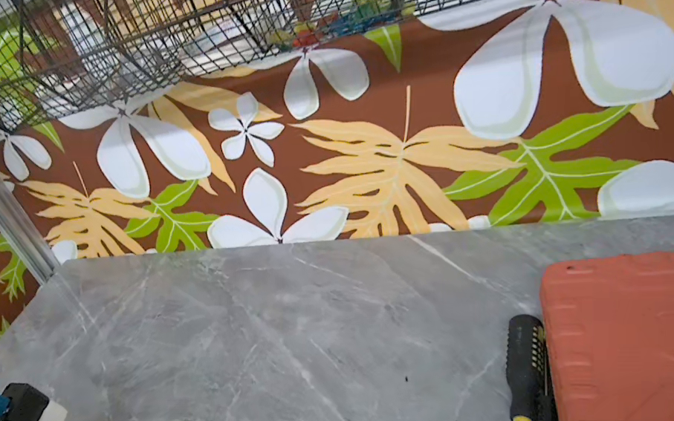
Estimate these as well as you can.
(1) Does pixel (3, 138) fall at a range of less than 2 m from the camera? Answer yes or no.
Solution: yes
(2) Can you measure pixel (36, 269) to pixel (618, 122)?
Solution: 883 mm
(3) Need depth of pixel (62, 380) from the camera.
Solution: 592 mm
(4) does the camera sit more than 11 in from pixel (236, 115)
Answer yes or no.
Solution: yes
